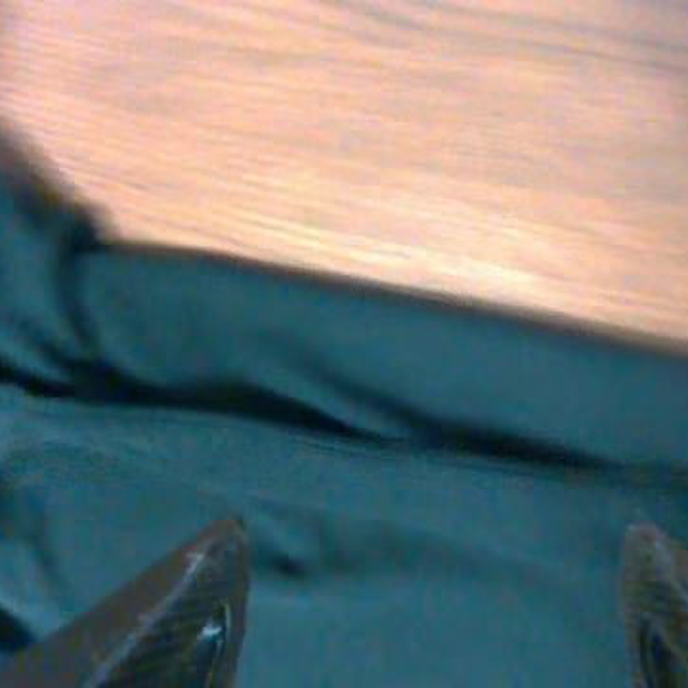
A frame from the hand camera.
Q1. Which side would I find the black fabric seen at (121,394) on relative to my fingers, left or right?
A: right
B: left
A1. B

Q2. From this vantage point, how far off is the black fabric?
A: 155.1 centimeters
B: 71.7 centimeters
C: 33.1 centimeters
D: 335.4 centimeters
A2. C

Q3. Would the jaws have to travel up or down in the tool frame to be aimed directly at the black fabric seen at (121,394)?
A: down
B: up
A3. A

